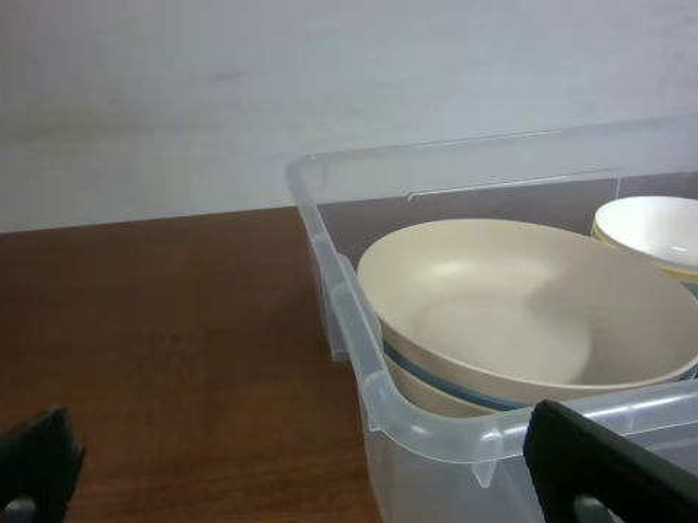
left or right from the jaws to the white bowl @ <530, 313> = right
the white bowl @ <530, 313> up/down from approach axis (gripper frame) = down 11.6 centimetres
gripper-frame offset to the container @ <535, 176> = right 19.3 centimetres, down 3.8 centimetres, forward 31.9 centimetres
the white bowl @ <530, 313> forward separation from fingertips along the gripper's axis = 22.7 centimetres
